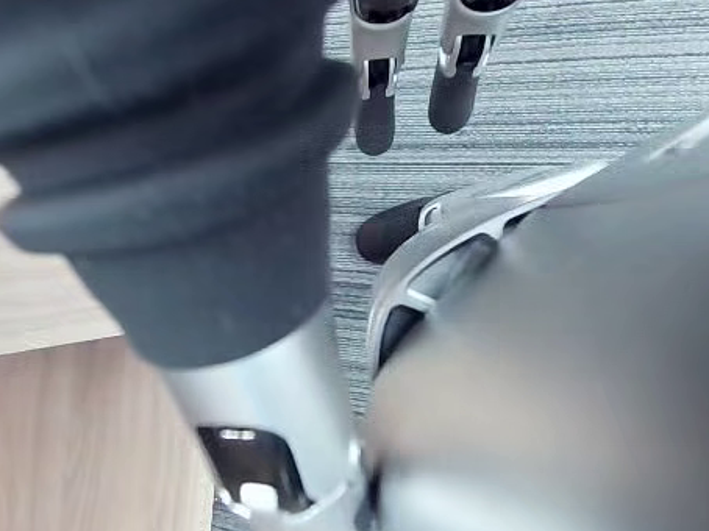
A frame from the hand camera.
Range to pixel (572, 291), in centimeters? Approx. 8.0 cm.
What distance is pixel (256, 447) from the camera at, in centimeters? Approx. 6.5 cm.
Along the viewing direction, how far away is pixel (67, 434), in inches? Approx. 22.6 in.
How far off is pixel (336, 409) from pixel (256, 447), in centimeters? Approx. 1.3 cm.
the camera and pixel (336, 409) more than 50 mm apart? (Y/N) Y.
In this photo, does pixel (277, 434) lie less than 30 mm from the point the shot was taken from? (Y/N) N.
